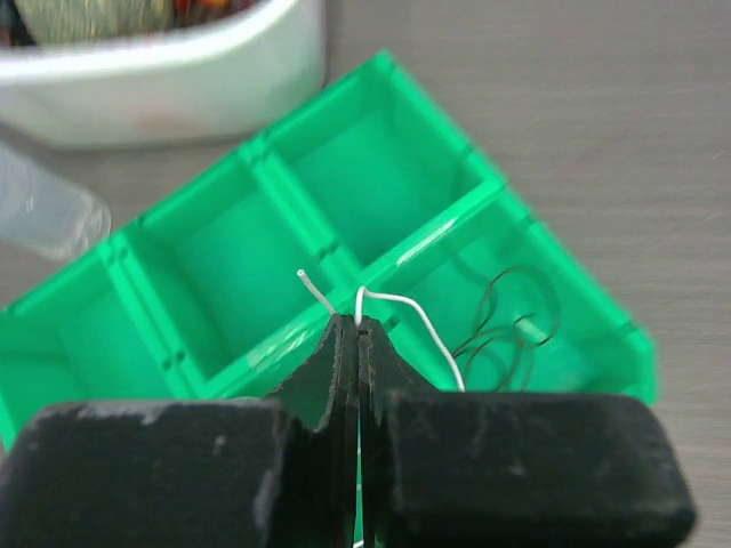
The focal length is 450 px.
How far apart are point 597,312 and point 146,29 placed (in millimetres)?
408

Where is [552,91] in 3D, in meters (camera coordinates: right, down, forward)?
(0.166, -0.165, 0.398)

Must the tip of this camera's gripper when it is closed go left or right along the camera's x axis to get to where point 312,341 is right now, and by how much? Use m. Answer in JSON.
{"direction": "left", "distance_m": 0.031}

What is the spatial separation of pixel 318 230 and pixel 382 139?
14.3cm

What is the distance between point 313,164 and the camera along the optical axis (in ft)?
1.307

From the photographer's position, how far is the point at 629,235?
360 mm

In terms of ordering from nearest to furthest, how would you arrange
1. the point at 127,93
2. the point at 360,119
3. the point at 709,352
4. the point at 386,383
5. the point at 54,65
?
1. the point at 386,383
2. the point at 54,65
3. the point at 127,93
4. the point at 709,352
5. the point at 360,119

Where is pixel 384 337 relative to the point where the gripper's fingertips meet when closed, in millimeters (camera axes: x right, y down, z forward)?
(8, -1, -24)

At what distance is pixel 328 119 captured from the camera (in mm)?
381

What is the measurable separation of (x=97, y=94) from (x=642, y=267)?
0.428 metres

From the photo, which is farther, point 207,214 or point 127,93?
point 207,214

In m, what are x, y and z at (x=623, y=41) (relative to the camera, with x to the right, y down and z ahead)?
(0.234, -0.214, 0.404)

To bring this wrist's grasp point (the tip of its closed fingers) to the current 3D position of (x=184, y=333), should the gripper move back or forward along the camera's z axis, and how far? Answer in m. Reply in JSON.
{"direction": "forward", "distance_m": 0.152}

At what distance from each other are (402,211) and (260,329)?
153 millimetres

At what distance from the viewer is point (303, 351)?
0.288m

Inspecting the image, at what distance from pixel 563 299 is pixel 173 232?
31.0cm

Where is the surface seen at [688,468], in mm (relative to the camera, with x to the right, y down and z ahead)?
(228, 137, 315)

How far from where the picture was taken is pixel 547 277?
306 millimetres

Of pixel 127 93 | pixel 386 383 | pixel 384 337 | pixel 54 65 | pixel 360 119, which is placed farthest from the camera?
pixel 360 119

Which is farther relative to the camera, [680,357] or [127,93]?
[680,357]

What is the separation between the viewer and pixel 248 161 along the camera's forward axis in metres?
0.321

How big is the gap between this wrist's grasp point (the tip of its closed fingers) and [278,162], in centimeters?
20.1

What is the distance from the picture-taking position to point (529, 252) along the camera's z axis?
1.005ft

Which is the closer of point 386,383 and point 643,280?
point 386,383

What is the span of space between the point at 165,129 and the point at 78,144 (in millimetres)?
99

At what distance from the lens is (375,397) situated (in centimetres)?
8.2

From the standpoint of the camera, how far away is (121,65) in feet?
0.877
